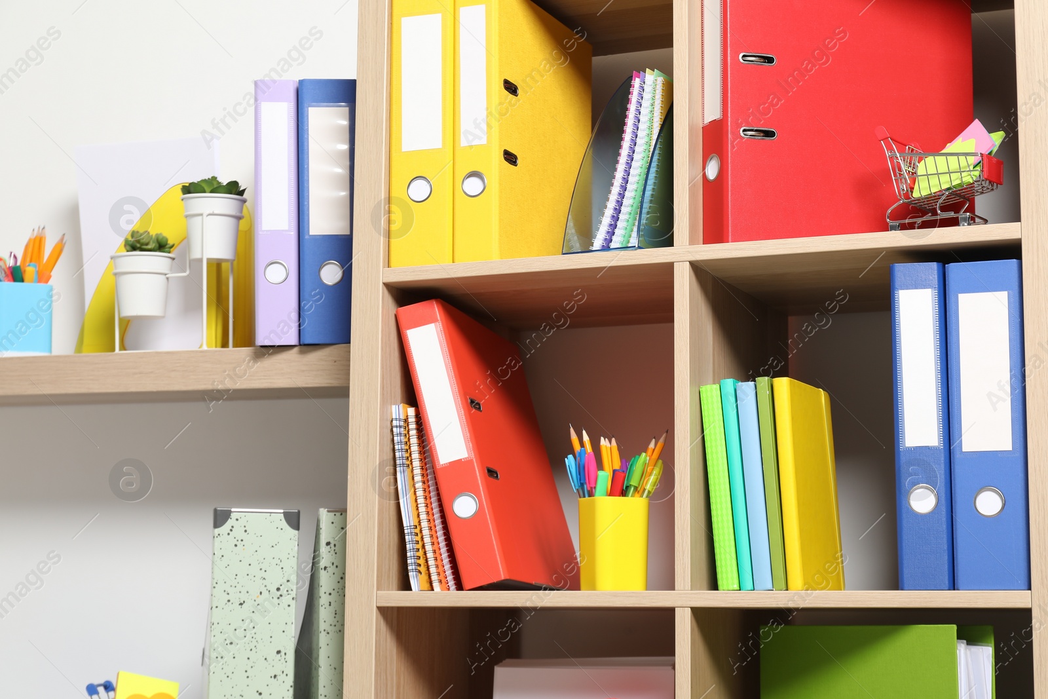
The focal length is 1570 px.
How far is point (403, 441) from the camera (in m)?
1.623
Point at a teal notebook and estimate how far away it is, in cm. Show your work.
Location: (736, 481)
Edge pixels: (728, 378), (747, 588)
Size in pixels = √((747 − 728)² + (588 − 378)²) = 211 px
Actual size ≈ 20.5 cm
Distance = focal length × actual size / size in pixels = 1570 × 20.5 / 211 = 152.5 cm
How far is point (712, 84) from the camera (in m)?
1.584
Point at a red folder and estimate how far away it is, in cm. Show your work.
Location: (486, 452)
Edge pixels: (434, 301), (532, 586)
Size in pixels = √((532 − 434)² + (586 − 301)²) = 301 px
Actual size ≈ 31.5 cm
Distance = focal length × actual size / size in pixels = 1570 × 31.5 / 301 = 164.3 cm
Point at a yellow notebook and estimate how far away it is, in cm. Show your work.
Location: (807, 487)
Edge pixels: (794, 380), (817, 588)
Size in pixels = √((817 − 794)² + (588 − 380)²) = 209 px
Actual size ≈ 20.5 cm
Distance = focal length × actual size / size in pixels = 1570 × 20.5 / 209 = 154.0 cm
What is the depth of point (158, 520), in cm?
212.8
